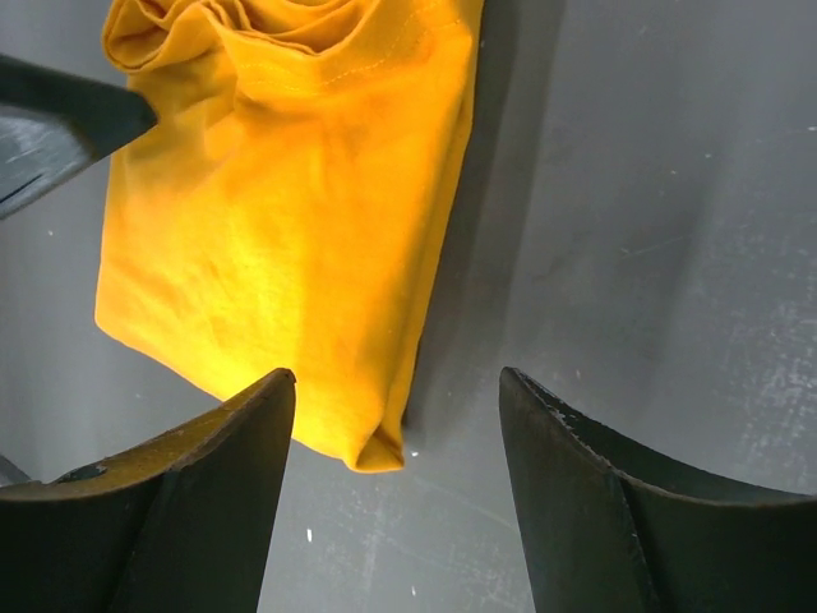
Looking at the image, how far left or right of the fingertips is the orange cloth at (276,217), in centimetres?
left: 4.0

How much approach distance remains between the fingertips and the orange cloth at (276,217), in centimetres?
5.1

